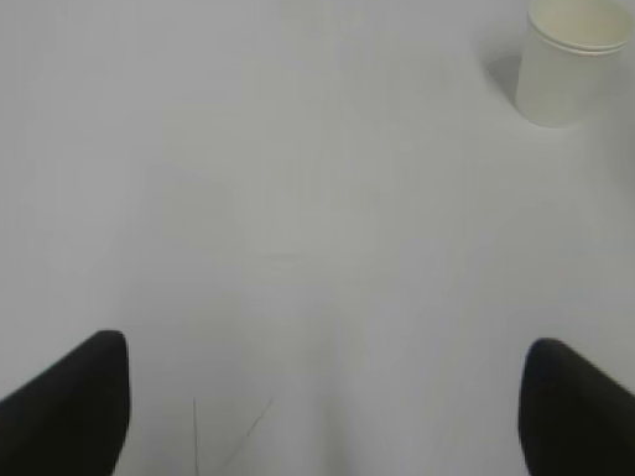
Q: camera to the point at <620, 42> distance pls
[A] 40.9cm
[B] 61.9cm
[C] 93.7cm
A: [A]
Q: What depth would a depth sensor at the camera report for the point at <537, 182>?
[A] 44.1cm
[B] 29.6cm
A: [A]
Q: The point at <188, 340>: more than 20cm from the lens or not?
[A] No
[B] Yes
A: [B]
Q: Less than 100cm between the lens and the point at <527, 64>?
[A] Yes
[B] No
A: [A]
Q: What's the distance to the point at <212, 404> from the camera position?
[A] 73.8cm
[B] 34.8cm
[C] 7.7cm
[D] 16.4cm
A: [B]
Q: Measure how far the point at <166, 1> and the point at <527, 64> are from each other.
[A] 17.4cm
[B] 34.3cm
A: [B]
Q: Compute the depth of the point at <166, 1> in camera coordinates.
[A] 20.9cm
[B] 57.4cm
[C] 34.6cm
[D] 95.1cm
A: [B]
